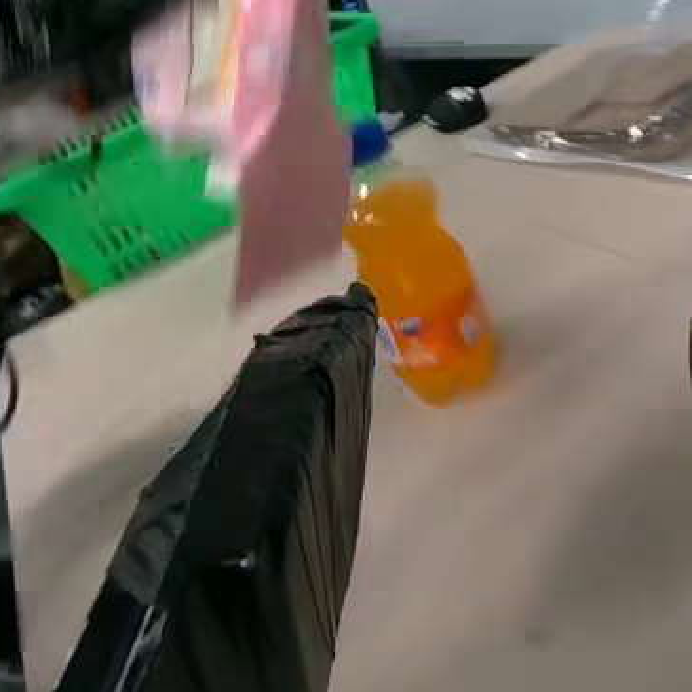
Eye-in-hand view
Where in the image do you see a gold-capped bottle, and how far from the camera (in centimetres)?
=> no gold-capped bottle in this image
Where in the image do you see the bottle, and how far from the camera (in centimetres)?
=> (422,286), 35.5 cm
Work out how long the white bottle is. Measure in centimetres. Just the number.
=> not visible
